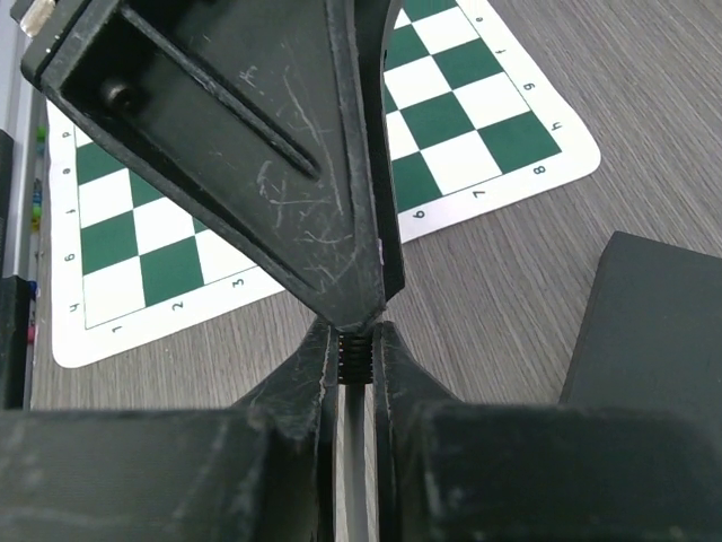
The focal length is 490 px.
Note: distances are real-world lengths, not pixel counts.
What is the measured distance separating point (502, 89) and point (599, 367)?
0.19 m

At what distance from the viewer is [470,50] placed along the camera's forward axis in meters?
0.33

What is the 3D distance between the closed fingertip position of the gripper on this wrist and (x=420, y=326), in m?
0.11

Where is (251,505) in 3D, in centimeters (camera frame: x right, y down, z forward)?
(-0.8, 1.6, 3.3)

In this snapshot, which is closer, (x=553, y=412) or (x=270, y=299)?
(x=553, y=412)

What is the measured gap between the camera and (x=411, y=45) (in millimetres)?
340

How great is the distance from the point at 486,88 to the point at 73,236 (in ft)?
0.93

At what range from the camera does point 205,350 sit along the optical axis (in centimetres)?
26.6

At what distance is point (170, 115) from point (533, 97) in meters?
0.26

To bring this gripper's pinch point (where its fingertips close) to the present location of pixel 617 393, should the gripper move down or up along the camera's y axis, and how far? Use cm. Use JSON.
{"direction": "down", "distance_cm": 3.3}

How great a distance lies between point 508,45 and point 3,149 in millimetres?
362

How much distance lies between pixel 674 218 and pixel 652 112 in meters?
0.07

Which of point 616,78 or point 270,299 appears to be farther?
point 616,78

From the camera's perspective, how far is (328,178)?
10.5 cm

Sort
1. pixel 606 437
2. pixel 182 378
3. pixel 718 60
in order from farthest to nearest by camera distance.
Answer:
pixel 718 60 → pixel 182 378 → pixel 606 437

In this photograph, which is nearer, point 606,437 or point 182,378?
point 606,437

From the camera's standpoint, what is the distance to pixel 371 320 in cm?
11.2

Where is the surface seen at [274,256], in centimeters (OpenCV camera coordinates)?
(-1.9, -0.3, 10.8)

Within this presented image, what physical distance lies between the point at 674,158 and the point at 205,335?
27.9 centimetres

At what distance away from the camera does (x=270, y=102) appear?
0.340 ft

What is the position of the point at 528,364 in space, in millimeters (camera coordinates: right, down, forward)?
(81, 45, 234)

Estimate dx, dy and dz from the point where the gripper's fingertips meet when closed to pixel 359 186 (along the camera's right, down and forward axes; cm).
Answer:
(0.0, -3.5, -4.5)

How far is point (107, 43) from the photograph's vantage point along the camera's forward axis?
96 millimetres

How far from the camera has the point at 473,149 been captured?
29.3 cm

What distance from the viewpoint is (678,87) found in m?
0.29

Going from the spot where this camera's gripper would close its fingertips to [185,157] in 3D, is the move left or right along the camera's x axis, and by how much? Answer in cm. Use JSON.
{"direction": "left", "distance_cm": 3.8}

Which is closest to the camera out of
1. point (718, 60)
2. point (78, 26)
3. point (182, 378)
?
point (78, 26)
